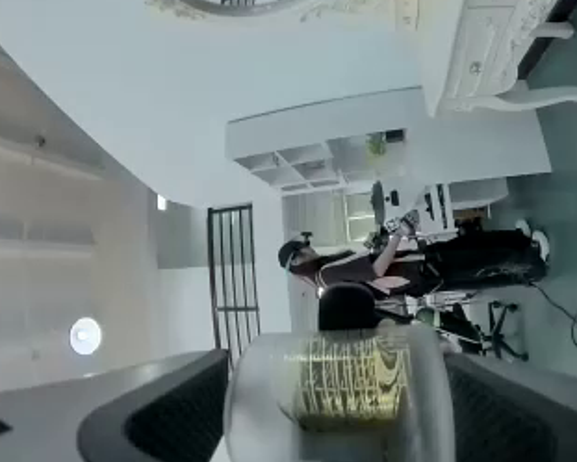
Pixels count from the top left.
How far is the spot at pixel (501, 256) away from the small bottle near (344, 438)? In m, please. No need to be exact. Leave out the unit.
1.97
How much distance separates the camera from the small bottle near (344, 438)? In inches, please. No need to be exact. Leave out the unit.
3
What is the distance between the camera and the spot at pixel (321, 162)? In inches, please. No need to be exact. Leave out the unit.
82
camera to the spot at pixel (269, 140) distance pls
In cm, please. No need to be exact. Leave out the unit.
176
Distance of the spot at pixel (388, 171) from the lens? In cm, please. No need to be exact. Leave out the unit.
232
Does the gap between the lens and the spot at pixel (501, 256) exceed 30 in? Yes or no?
Yes.
